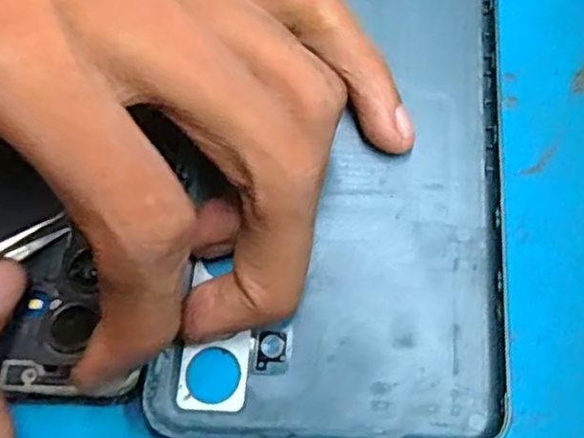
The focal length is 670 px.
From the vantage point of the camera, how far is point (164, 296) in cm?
11.7

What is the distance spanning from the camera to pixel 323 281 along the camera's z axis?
152 mm

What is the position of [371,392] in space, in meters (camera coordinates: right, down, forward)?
(0.017, 0.037, 0.145)

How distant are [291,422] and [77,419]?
4.4 cm

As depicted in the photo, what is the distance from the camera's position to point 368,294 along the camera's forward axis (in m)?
0.151

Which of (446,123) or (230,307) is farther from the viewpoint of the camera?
(446,123)

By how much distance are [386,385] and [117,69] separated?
84 mm

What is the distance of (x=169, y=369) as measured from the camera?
0.148m

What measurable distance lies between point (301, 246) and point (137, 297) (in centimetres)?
3.1

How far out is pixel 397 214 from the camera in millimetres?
155

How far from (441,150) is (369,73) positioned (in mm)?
26

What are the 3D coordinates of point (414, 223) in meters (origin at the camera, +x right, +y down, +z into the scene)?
(0.029, 0.001, 0.155)

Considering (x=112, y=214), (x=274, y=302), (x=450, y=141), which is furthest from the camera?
(x=450, y=141)

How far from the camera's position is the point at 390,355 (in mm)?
146

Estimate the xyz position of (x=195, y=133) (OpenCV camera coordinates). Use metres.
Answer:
(-0.018, -0.016, 0.124)

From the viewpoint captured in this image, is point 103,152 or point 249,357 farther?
point 249,357

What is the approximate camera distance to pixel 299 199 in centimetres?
12.3

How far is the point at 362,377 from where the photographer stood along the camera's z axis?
0.146 m

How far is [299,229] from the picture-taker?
126mm

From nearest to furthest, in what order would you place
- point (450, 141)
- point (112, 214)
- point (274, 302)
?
point (112, 214), point (274, 302), point (450, 141)

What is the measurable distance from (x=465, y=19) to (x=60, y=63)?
0.106 meters

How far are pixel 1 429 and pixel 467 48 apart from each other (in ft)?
0.430
